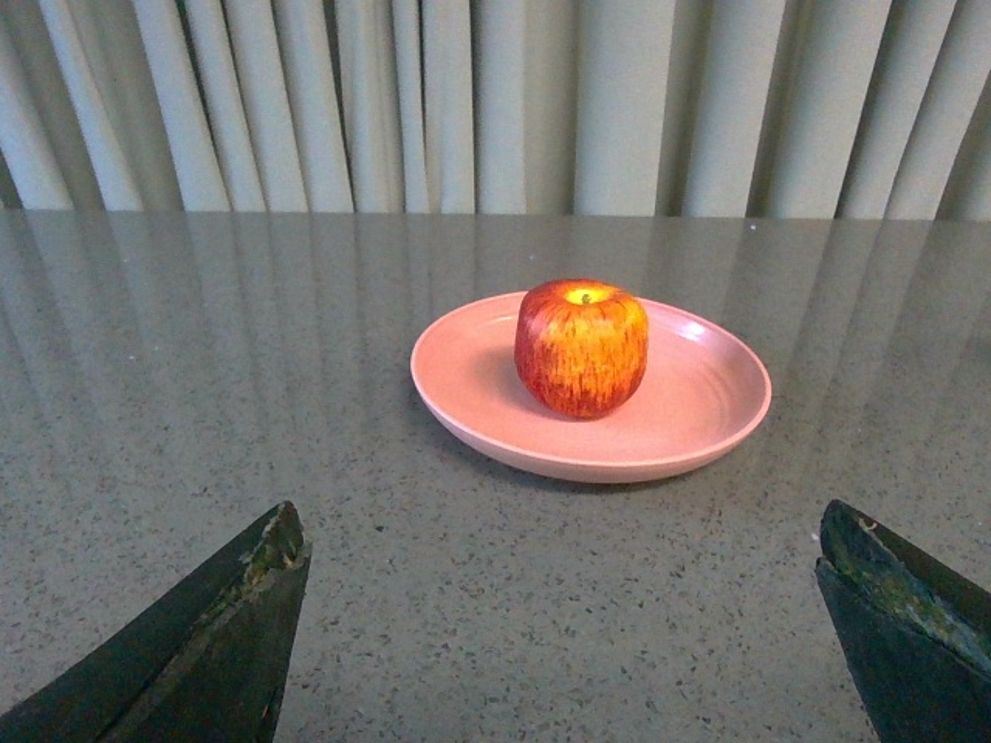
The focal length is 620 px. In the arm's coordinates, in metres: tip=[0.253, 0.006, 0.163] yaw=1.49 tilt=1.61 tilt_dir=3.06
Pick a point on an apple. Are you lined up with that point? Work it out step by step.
Apple: at (579, 349)
Going straight down, the gripper lands: below the image
Error right in the image ≈ 0.036 m
Error up in the image ≈ 0.190 m
Image right, in the arm's axes = (cos(yaw), sin(yaw)) = (cos(1.49), sin(1.49)) = (0.081, 0.997)
Image up, in the arm's axes = (-sin(yaw), cos(yaw)) = (-0.997, 0.081)
Move = error right × image right + error up × image up = 0.036 × (0.081, 0.997) + 0.190 × (-0.997, 0.081) = (-0.187, 0.051) m
New position = tip + move = (0.253, 0.006) + (-0.187, 0.051) = (0.066, 0.057) m
Distance to move = √((-0.187)² + 0.051²) = 0.194 m
Lined up (within 0.02 m)? 0.194 ≥ 0.02, so no
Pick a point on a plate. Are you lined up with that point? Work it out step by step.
Plate: at (700, 401)
Going straight down, the gripper lands: below the image
Error right in the image ≈ 0.113 m
Error up in the image ≈ 0.221 m
Image right, in the arm's axes = (cos(yaw), sin(yaw)) = (cos(1.49), sin(1.49)) = (0.081, 0.997)
Image up, in the arm's axes = (-sin(yaw), cos(yaw)) = (-0.997, 0.081)
Move = error right × image right + error up × image up = 0.113 × (0.081, 0.997) + 0.221 × (-0.997, 0.081) = (-0.211, 0.131) m
New position = tip + move = (0.253, 0.006) + (-0.211, 0.131) = (0.042, 0.137) m
Distance to move = √((-0.211)² + 0.131²) = 0.248 m
Lined up (within 0.02 m)? 0.248 ≥ 0.02, so no
